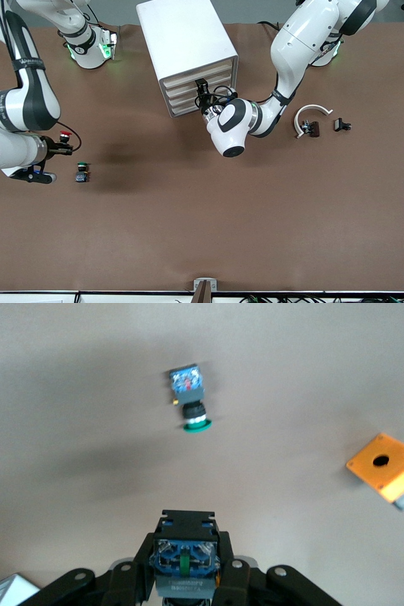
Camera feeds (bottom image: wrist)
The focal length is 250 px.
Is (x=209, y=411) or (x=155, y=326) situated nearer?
(x=155, y=326)

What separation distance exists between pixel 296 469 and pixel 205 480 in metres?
0.148

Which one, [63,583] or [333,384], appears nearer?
[63,583]

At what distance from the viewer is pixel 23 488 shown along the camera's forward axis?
1.137 feet

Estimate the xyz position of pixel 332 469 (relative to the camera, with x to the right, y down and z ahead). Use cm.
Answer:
(21.2, 2.4, 39.9)

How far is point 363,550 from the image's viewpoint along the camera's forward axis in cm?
51.4

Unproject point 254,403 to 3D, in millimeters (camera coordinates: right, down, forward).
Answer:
(69, -71, 328)

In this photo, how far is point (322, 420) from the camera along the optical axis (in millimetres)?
354

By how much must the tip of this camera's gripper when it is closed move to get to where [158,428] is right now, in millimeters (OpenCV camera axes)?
(-49, -96, 166)

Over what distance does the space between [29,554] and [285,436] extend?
457 mm

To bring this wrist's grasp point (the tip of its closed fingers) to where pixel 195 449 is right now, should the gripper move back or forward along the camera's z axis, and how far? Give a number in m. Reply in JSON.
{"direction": "forward", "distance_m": 0.187}

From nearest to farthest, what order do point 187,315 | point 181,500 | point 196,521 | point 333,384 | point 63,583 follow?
point 63,583
point 196,521
point 187,315
point 333,384
point 181,500

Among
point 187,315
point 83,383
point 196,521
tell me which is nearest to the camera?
point 196,521

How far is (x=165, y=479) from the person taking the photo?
369 millimetres

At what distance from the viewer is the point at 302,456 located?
380 mm

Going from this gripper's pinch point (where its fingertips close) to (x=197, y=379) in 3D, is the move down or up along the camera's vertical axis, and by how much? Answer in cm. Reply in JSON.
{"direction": "up", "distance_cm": 14.7}

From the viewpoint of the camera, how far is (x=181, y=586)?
12.8cm

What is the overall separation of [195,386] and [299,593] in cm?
23.6

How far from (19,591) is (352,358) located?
62.3 cm

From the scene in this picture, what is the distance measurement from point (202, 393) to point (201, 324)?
0.077m

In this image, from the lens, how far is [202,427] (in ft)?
1.000

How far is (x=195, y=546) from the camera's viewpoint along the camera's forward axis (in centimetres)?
12.6

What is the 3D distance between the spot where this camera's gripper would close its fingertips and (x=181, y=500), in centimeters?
22.9

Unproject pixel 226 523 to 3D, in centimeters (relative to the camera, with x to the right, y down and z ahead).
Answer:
(4.1, 11.9, 42.7)

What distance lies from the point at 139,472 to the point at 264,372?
22.1 centimetres

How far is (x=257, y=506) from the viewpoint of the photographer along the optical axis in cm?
41.8
